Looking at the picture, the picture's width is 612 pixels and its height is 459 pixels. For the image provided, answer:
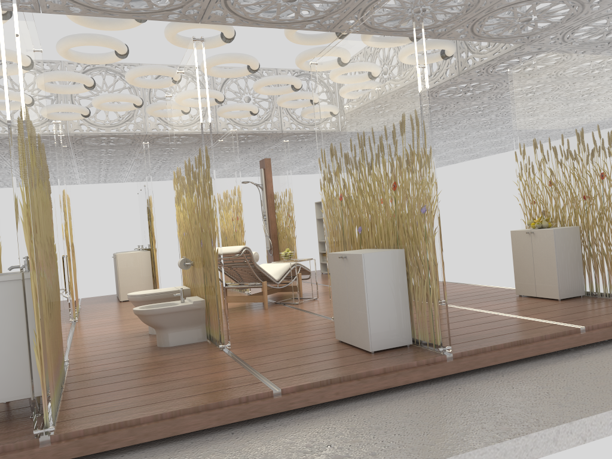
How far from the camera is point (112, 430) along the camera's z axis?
110 inches

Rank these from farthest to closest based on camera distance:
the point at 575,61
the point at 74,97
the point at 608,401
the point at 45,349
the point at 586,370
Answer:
the point at 74,97
the point at 575,61
the point at 586,370
the point at 608,401
the point at 45,349

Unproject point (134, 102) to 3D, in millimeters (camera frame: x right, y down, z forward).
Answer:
(-2513, -1858, 7753)

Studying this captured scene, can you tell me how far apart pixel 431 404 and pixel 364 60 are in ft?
8.79

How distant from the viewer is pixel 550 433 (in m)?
2.67

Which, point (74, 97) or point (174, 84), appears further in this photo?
point (74, 97)

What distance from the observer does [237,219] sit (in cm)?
841

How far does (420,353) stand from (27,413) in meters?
2.52

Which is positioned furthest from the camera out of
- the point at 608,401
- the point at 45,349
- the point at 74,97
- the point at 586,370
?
the point at 74,97

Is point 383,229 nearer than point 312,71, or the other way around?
point 383,229

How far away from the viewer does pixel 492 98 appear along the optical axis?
8.60 meters

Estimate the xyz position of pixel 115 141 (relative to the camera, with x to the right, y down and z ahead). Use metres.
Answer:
(-3.42, -1.57, 9.51)

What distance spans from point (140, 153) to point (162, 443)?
23.8 feet

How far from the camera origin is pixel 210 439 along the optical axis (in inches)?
114

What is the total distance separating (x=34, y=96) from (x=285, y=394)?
94.9 inches

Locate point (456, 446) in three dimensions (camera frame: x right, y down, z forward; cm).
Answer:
(73, 104, 255)

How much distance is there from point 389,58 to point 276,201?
662 cm

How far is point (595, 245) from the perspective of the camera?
17.4 feet

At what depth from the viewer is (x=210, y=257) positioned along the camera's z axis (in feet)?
14.5

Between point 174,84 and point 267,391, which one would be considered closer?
point 267,391

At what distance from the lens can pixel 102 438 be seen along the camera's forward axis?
2747 mm

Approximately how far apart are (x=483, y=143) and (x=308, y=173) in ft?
19.6

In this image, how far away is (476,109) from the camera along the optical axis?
9350 millimetres
